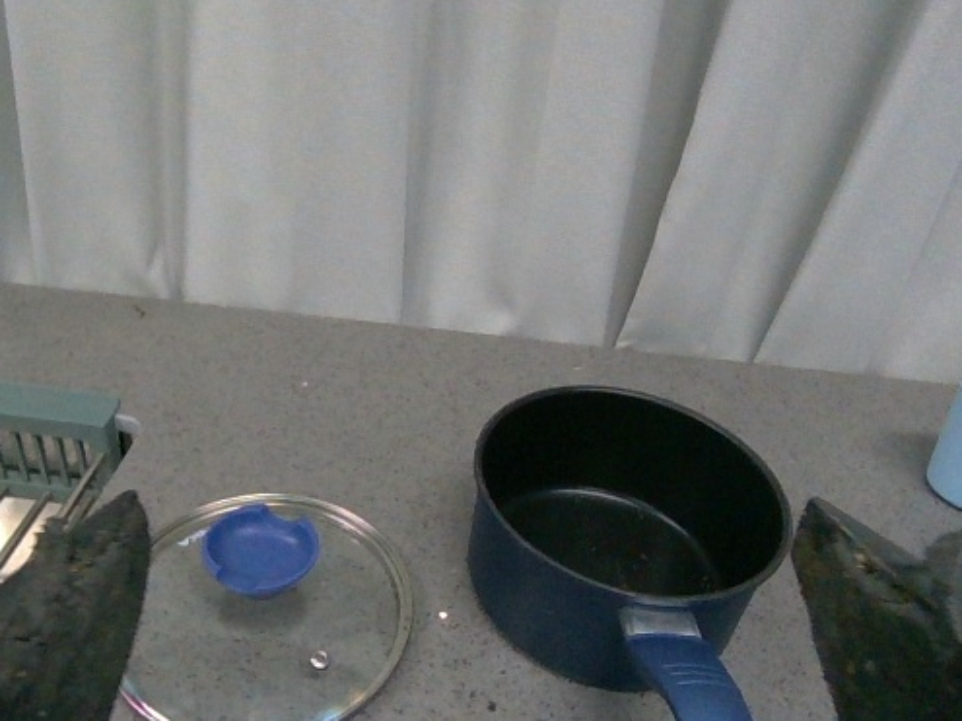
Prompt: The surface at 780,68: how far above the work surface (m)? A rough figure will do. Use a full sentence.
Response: Relative to the work surface, the height of the surface at 780,68 is 0.25 m.

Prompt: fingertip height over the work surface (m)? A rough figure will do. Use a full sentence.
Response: The fingertips are 0.28 m off the work surface.

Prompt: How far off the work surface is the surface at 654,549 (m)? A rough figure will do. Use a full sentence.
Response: Relative to the work surface, the height of the surface at 654,549 is 0.00 m.

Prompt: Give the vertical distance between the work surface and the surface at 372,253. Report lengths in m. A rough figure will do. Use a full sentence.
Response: The surface at 372,253 is 0.07 m above the work surface.

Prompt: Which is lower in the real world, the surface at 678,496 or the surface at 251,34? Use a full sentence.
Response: Of the surface at 678,496 and the surface at 251,34, the surface at 678,496 is lower.

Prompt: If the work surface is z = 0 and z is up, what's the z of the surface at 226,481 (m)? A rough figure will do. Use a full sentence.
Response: The surface at 226,481 is 0.00 m above the work surface.

